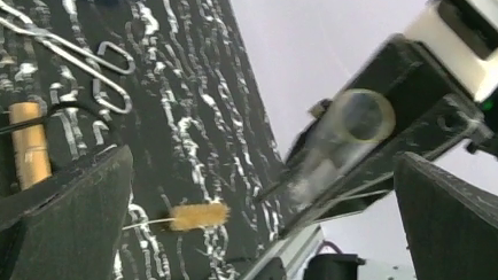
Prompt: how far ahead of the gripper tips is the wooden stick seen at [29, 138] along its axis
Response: about 0.123 m

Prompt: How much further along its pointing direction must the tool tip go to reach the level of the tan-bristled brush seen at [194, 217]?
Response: about 0.146 m

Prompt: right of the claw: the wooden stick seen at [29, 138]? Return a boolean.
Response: false

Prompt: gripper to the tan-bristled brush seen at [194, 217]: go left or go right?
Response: left

